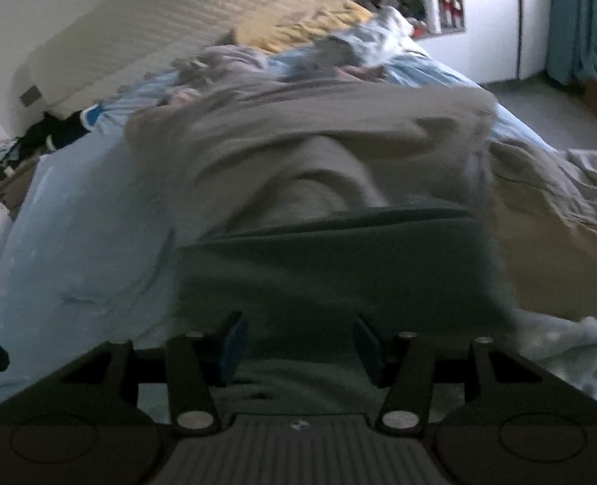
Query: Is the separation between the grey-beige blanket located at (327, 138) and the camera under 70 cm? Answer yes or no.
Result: yes
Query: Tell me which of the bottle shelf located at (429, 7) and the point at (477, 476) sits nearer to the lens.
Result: the point at (477, 476)
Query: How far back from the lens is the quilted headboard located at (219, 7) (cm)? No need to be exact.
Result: 130 cm
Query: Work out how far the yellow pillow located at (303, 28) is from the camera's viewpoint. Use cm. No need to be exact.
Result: 118 cm
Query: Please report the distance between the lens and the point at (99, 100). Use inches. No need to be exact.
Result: 58 in
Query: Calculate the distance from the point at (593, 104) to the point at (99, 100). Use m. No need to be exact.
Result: 2.56 m
